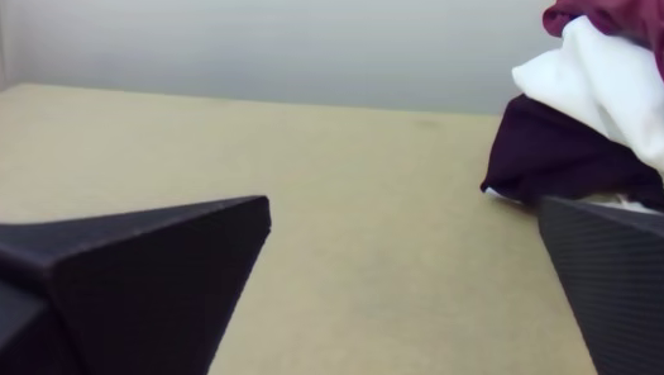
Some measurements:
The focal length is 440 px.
Which is at less depth: pixel x=287, y=360 or pixel x=520, y=108?
=> Pixel x=287, y=360
depth of pixel x=545, y=119
=> About 285 mm
Depth difference? pixel x=493, y=3 vs. pixel x=531, y=136.
=> About 257 mm
Tell me how far into the scene pixel x=378, y=257 sits, measured from the camera.
=> About 311 mm
Depth of pixel x=573, y=208 from the viewer?
=> About 85 mm
